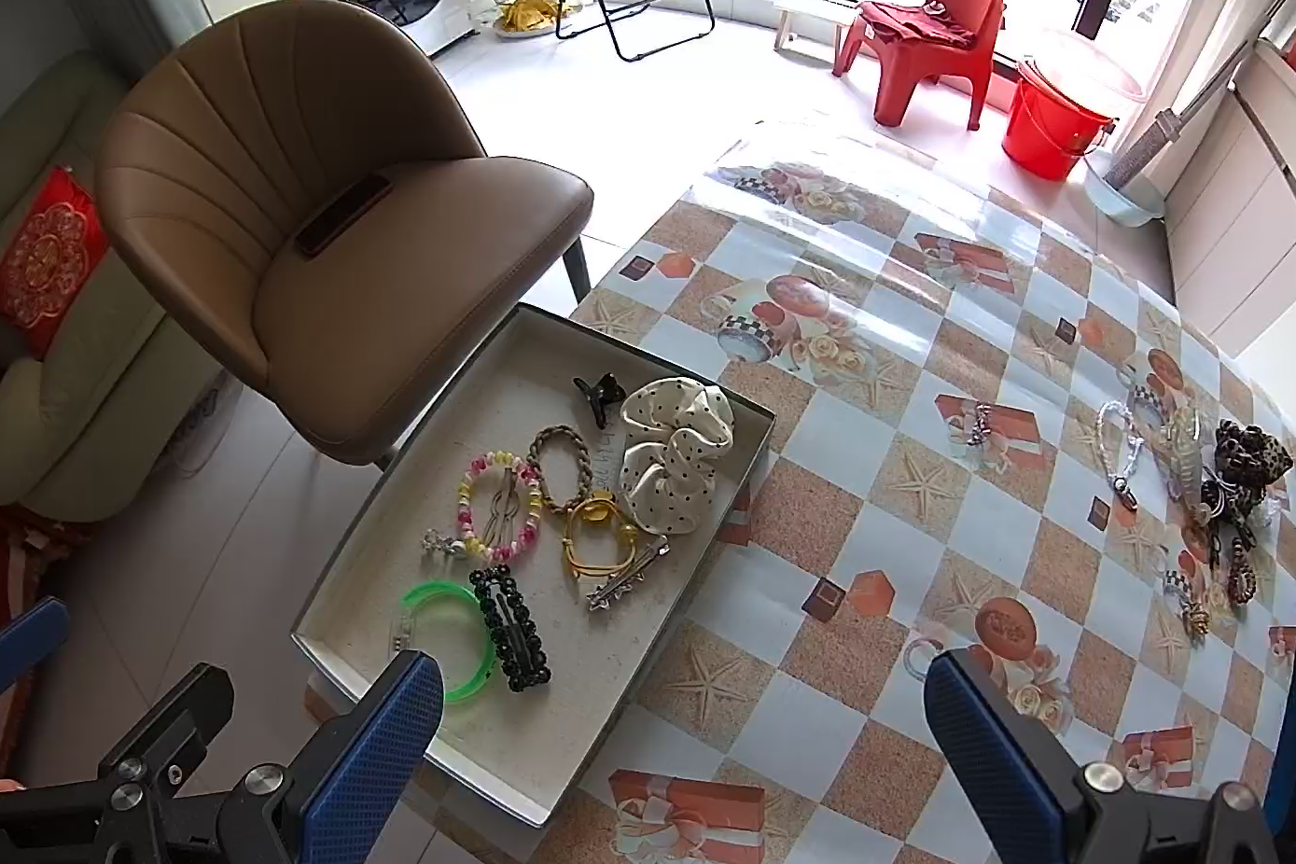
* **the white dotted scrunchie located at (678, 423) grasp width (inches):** 2.4
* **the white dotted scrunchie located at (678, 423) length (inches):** 3.9
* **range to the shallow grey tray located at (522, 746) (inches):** 12.6
